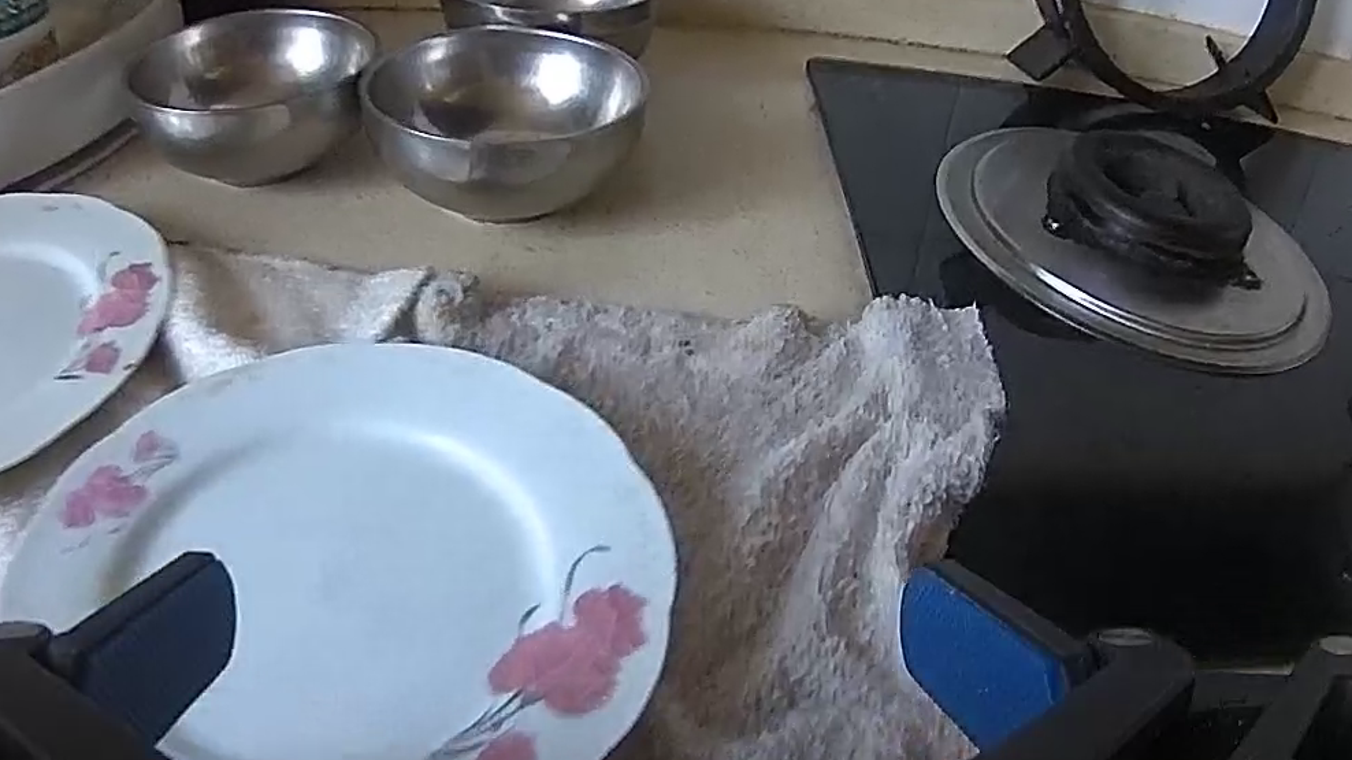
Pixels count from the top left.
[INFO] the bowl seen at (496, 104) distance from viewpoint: 432 mm
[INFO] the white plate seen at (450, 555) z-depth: 258 mm
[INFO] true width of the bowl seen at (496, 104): 104 mm
